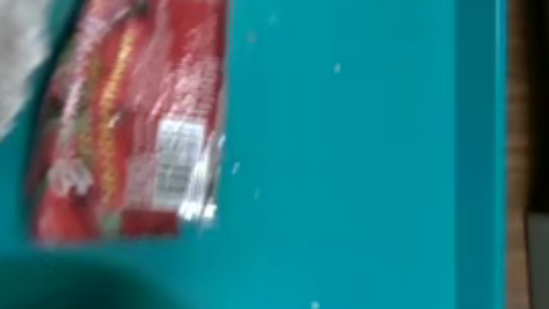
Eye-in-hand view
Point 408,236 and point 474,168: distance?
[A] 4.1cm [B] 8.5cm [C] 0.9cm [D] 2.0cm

A

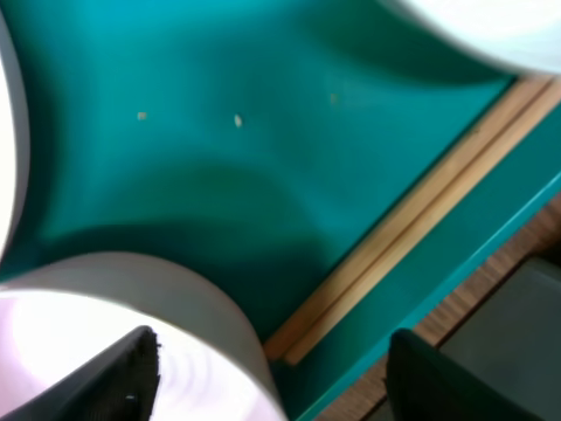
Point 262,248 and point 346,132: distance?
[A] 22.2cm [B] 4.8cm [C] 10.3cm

B

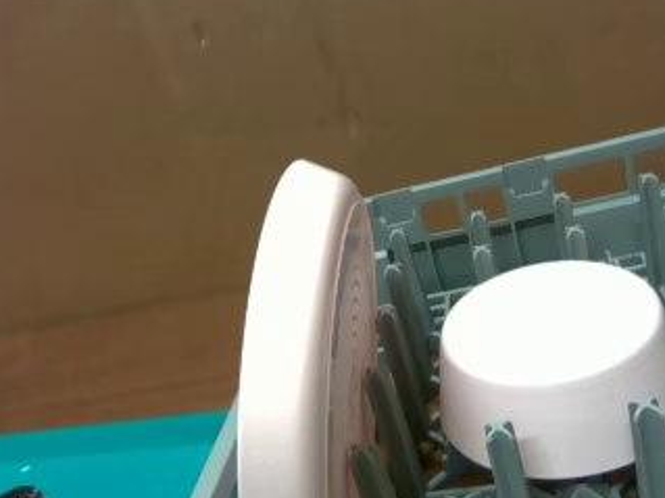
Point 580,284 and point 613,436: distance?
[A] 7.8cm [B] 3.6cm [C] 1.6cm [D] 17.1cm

A

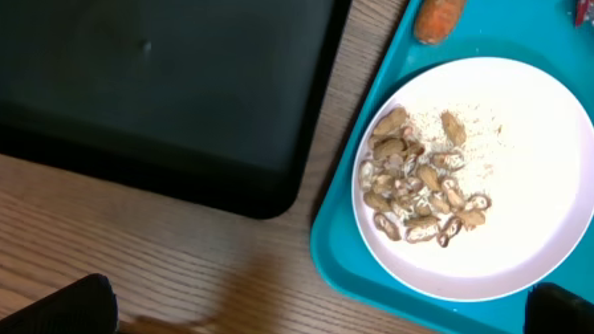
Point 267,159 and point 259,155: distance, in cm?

0.7cm.

